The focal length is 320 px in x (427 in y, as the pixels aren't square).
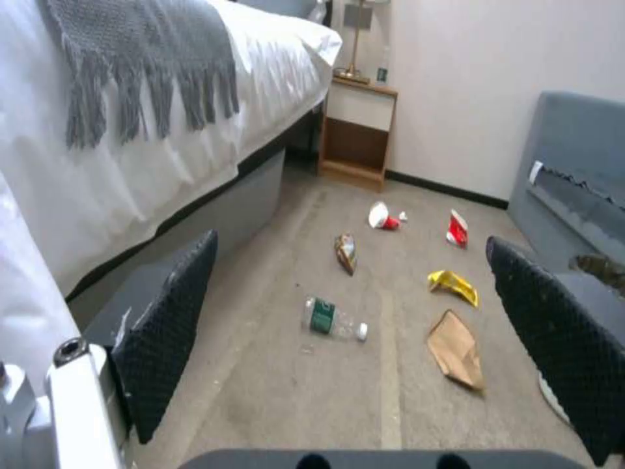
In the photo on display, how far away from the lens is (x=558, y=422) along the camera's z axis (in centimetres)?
70.4

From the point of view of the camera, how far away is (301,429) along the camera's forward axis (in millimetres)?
577

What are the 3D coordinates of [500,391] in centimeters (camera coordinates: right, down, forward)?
(44.7, 27.0, 75.0)

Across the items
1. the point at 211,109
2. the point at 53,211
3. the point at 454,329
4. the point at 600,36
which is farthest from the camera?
the point at 600,36

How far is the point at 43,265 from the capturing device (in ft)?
0.84

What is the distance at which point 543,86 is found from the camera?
5.678 feet

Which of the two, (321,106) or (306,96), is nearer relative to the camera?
(306,96)

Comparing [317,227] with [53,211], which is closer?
[53,211]

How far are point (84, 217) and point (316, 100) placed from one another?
49.63 inches

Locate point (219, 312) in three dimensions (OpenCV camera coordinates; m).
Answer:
(-0.222, 0.133, 0.762)

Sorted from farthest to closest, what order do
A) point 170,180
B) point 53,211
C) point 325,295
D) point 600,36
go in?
point 600,36 > point 325,295 > point 170,180 > point 53,211

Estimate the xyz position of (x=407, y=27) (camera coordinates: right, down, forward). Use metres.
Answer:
(0.541, -0.896, 1.789)

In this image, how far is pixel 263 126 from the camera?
3.074ft

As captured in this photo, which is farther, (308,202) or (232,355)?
(308,202)

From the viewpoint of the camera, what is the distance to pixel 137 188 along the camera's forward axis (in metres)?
0.47

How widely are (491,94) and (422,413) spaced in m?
1.65

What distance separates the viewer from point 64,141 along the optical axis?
34.7 cm

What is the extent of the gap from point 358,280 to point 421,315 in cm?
20.5

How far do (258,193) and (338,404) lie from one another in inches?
26.28

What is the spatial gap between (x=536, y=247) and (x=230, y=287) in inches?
56.62

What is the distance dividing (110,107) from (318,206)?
109.3cm

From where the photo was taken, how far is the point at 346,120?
1716mm

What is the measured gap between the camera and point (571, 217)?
1238 mm
